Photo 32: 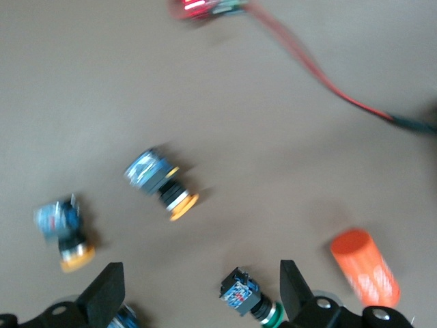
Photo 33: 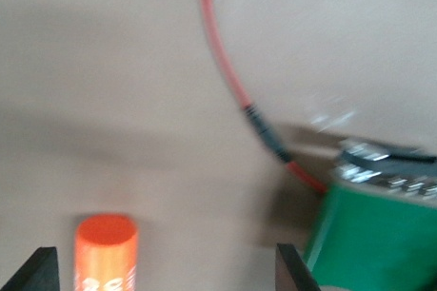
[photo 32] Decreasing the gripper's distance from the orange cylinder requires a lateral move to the right.
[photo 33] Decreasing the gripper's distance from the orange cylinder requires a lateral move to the left.
